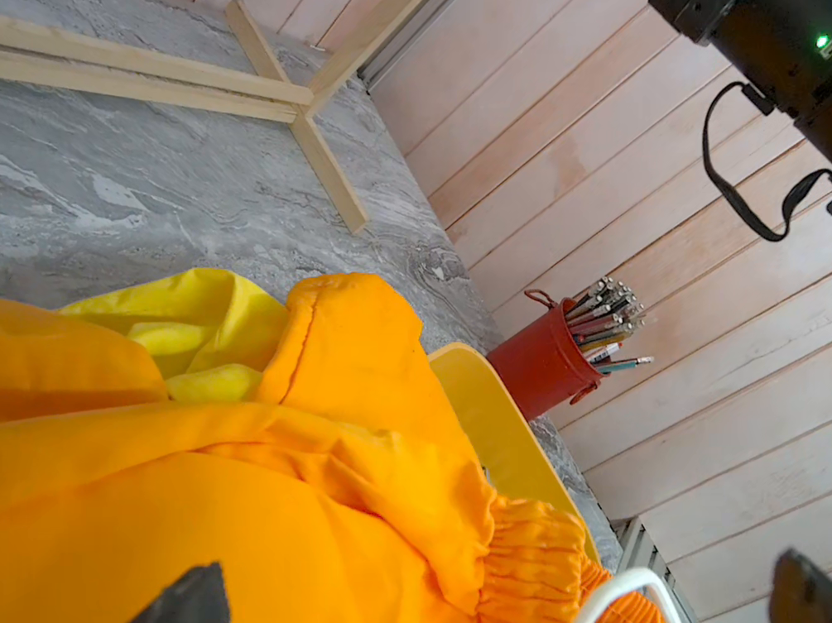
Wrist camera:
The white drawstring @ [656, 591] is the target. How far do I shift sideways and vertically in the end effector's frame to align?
right 1.9 inches, then down 2.9 inches
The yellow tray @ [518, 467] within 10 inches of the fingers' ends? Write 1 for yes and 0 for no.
0
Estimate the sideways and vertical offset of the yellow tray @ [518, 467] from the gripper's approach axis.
right 0.8 inches, then down 12.0 inches
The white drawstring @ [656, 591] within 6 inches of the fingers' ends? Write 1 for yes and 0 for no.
1
